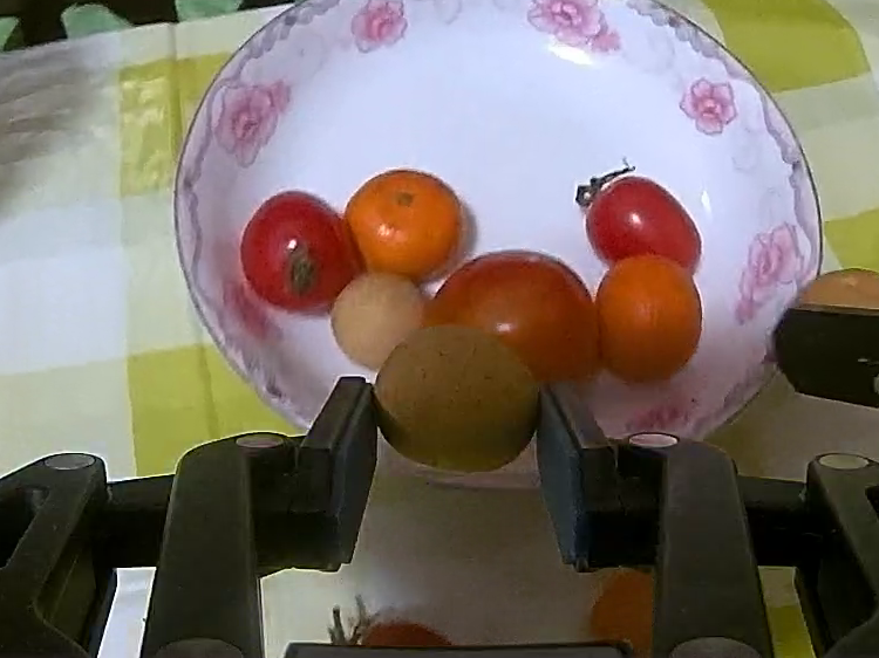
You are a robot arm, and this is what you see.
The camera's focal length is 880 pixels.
Prompt: If the white floral bowl at pixel (519,82) stays put, which way does the small red tomato at pixel (298,246) go to reach it, right or left?
Response: right

Prompt: As seen in the frame, should the small orange at pixel (402,219) be carried up or down to reach the white floral bowl at pixel (519,82)?
Response: up

Prompt: Would the small red tomato at pixel (298,246) turn out too wide for fingers spreading to 2 cm?
Response: yep

Prompt: On screen, relative to the white floral bowl at pixel (519,82), is the small red tomato at pixel (298,246) up or down?
Response: down

